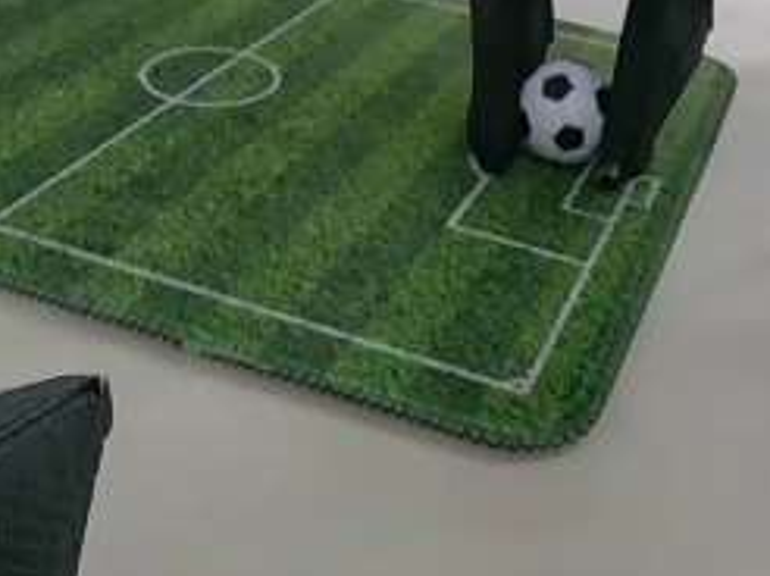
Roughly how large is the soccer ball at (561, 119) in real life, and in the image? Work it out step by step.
Actual size ≈ 2.1 cm
Endpoints: (556, 160), (569, 64)
Apparent size = √((569 − 556)² + (160 − 64)²) = 97 px
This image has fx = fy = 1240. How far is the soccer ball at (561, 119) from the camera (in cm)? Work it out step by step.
Distance = focal length × actual size / apparent size = 1240 × 2.1 / 97 = 26.8 cm
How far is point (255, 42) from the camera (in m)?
0.319
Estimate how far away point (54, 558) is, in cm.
9.0
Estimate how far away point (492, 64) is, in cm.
27.0
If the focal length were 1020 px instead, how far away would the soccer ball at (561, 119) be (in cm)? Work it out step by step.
Distance = focal length × actual size / apparent size = 1020 × 2.1 / 97 = 22.1 cm
